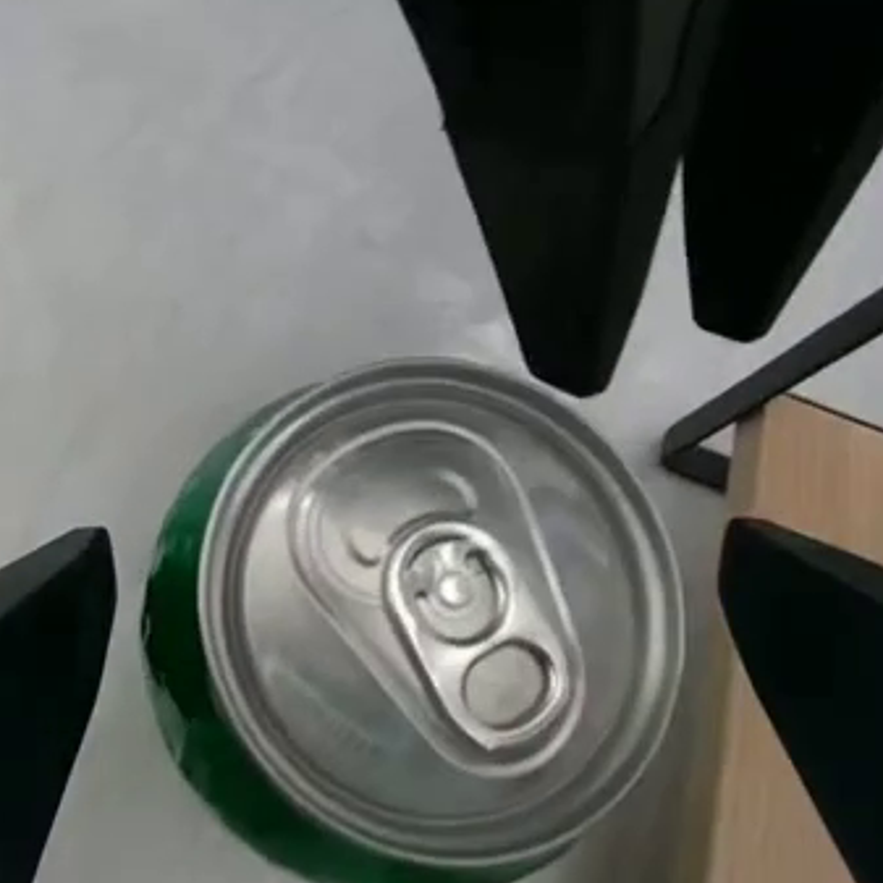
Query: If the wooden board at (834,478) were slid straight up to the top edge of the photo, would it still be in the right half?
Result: yes
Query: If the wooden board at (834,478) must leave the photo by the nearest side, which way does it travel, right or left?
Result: right
